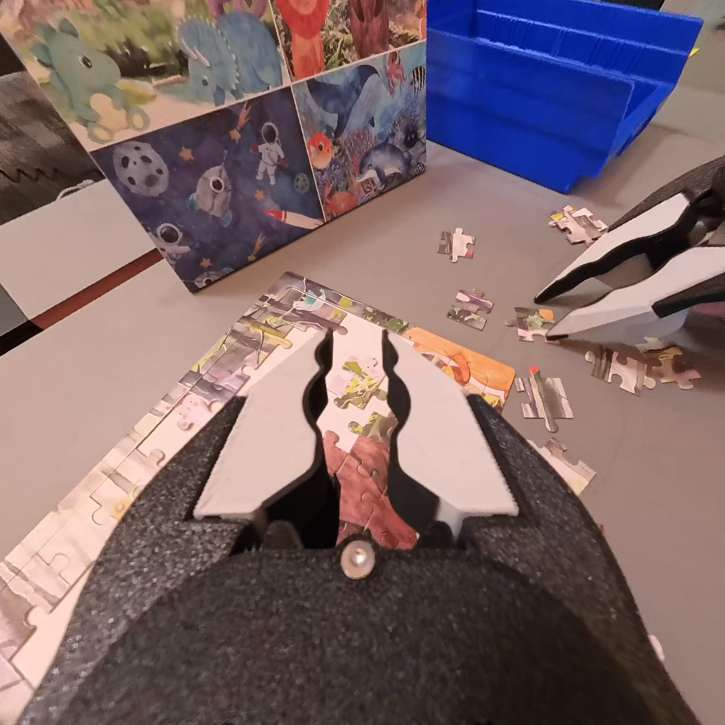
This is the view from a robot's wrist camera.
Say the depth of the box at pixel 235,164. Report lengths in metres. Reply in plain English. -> The camera sees the box at pixel 235,164 at a depth of 0.240 meters.
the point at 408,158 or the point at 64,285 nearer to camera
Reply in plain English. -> The nearer to the camera, of the point at 408,158 and the point at 64,285, is the point at 64,285.
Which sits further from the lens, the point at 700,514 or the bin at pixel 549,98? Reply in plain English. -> Of the pair the bin at pixel 549,98 and the point at 700,514, the one farther out is the bin at pixel 549,98.
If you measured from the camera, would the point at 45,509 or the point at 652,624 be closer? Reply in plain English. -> Comparing the point at 45,509 with the point at 652,624, the nearer to the camera is the point at 652,624.
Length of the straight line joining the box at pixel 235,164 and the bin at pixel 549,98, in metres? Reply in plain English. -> A string stretched from the box at pixel 235,164 to the bin at pixel 549,98 would measure 0.299 meters.
